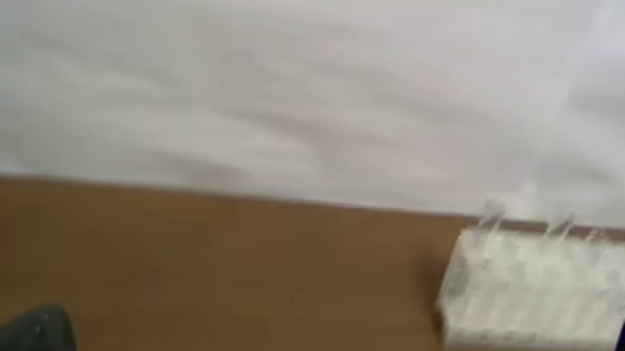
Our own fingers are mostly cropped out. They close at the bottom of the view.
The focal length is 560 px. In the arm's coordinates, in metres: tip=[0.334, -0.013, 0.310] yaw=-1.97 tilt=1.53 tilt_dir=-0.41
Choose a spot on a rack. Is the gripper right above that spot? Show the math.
Rack: at (551, 291)
Spot straight below the gripper: below the picture
Error right in the picture ≈ 0.195 m
Error up in the picture ≈ 0.286 m
Picture right, in the arm's axes = (cos(yaw), sin(yaw)) = (cos(-1.97), sin(-1.97)) = (-0.389, -0.921)
Picture up, in the arm's axes = (-sin(yaw), cos(yaw)) = (0.921, -0.389)
Move = error right × picture right + error up × picture up = 0.195 × (-0.389, -0.921) + 0.286 × (0.921, -0.389) = (0.188, -0.291) m
New position = tip + move = (0.334, -0.013) + (0.188, -0.291) = (0.522, -0.304) m
Length of the move = √(0.188² + (-0.291)²) = 0.346 m
Lined up (within 0.02 m)? 0.346 ≥ 0.02, so no
